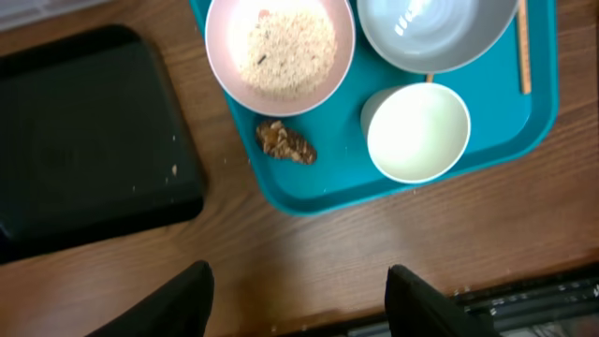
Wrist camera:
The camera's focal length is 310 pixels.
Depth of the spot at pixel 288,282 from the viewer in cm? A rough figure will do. I'd estimate 38 cm.
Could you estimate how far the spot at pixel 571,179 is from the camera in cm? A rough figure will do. 33 cm, roughly.
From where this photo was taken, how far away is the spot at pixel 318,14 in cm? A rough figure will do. I'd say 26 cm.
